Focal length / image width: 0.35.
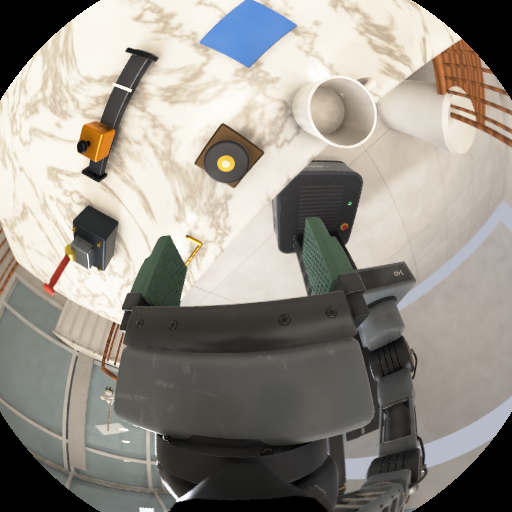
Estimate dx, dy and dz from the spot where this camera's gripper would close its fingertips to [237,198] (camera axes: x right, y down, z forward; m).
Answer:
(-0.018, -0.086, 0.153)

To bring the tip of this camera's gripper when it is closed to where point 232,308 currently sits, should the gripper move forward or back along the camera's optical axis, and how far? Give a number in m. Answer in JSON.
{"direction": "back", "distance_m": 0.064}

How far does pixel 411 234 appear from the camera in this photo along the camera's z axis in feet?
4.360

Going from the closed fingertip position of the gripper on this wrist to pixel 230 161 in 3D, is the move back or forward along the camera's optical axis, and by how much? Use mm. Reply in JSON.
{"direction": "forward", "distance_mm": 72}

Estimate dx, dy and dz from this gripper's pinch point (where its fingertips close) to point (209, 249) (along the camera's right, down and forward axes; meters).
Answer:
(-0.083, -0.006, 0.230)

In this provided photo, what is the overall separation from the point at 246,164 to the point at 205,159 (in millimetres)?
53

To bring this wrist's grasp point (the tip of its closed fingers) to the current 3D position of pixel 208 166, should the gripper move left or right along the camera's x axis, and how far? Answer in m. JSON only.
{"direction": "left", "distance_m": 0.048}

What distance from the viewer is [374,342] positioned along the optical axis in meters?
0.368

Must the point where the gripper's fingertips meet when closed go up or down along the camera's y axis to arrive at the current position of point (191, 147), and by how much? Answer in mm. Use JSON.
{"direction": "up", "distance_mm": 148}

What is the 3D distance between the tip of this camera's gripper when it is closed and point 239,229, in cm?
20.5

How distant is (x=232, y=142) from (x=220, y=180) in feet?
0.177

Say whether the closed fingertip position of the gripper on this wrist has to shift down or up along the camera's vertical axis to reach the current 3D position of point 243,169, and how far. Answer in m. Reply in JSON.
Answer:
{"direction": "up", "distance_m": 0.103}

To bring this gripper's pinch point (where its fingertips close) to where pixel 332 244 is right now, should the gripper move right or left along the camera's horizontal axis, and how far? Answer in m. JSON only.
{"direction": "right", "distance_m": 0.055}

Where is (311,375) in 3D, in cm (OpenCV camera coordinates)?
(1.7, 3.7, 4.5)

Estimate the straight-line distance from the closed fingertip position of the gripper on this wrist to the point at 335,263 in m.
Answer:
0.071

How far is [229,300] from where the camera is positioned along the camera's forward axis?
1904mm

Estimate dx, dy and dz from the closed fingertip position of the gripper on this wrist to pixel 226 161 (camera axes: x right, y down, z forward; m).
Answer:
(-0.024, -0.109, 0.070)

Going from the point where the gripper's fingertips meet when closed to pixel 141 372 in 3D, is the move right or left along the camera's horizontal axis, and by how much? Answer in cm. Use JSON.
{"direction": "left", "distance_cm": 3.0}

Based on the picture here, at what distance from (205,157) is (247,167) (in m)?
0.055

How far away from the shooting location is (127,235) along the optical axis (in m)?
0.317
